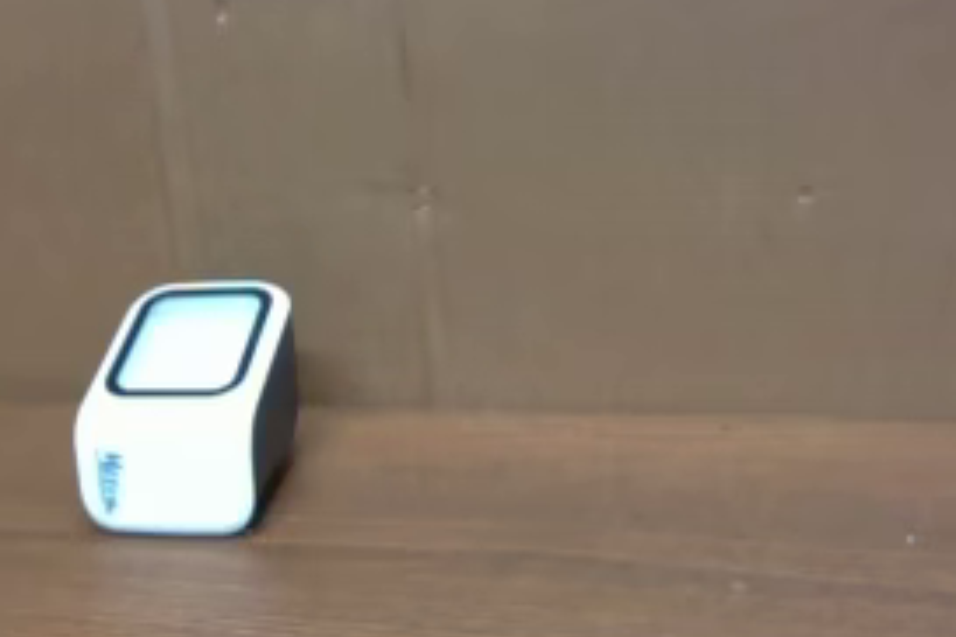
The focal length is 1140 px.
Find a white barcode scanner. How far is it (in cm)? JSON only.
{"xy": [190, 397], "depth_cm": 53.8}
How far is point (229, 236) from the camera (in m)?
0.66
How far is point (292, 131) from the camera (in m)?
0.62
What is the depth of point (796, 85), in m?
0.53
